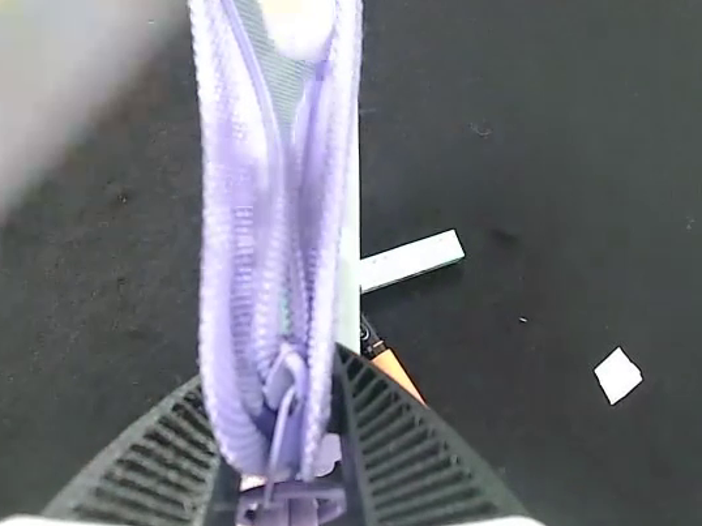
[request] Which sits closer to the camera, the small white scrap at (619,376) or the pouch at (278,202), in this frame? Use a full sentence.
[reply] Of the small white scrap at (619,376) and the pouch at (278,202), the shallower in depth is the pouch.
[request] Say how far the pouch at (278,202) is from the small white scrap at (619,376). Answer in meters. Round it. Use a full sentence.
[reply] The distance from the pouch at (278,202) to the small white scrap at (619,376) is 0.28 meters.
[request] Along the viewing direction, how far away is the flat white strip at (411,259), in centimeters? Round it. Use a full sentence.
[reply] In camera coordinates, the flat white strip at (411,259) has a depth of 31 centimeters.
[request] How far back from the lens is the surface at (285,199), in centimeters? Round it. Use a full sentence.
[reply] From the lens, the surface at (285,199) is about 11 centimeters away.
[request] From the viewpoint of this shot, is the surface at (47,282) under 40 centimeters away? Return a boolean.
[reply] true
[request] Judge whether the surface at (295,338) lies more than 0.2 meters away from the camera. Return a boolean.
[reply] false
